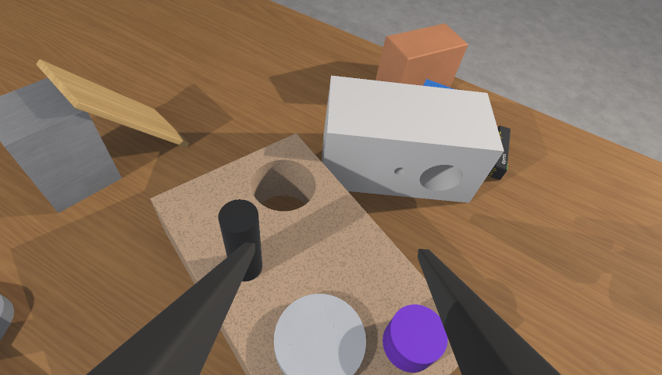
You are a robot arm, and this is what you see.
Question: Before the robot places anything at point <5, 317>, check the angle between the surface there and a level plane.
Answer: 89°

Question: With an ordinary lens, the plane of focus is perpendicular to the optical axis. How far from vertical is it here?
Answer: 53°

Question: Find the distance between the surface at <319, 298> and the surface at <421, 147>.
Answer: 0.14 meters

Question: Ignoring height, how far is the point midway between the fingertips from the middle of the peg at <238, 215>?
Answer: 0.06 meters

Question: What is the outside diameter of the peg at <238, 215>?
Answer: 0.02 meters

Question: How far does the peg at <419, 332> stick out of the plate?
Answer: 0.02 meters

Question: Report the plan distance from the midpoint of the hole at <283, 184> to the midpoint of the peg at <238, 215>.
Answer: 0.07 meters

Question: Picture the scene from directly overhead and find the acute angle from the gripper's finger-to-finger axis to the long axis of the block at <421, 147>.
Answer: 0°

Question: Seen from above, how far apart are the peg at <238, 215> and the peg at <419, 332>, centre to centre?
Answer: 0.11 meters

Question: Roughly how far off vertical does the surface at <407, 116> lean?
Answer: 90°

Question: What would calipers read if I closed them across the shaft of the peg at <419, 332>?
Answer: 0.03 meters

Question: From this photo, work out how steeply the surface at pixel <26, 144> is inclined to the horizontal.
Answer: 90°

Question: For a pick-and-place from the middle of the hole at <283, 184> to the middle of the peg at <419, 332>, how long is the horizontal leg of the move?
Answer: 0.14 meters

